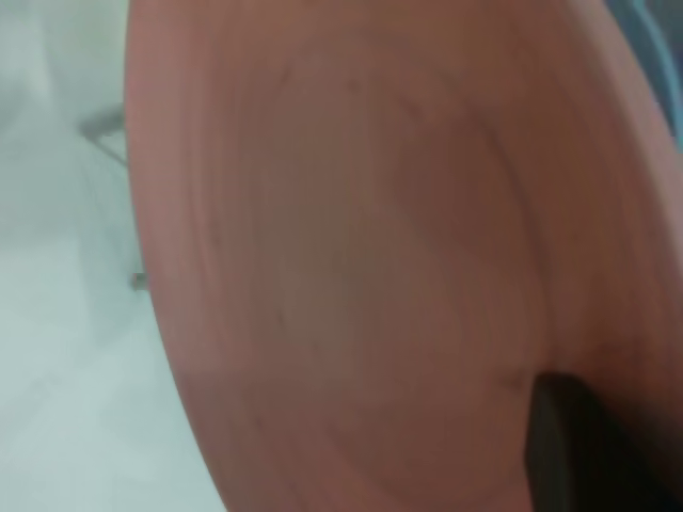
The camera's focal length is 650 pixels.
In this photo, does the spot at column 29, row 325 lie less than 0.2 m from the point the shot was taken from? Yes or no?
=> No
distance camera the spot at column 69, row 99
=> 0.312 m
From the camera's point of view, is the spot at column 63, row 342 more than 0.2 m away? Yes or no?
=> Yes
nearer the camera? the spot at column 315, row 176 or the spot at column 141, row 367
=> The spot at column 315, row 176
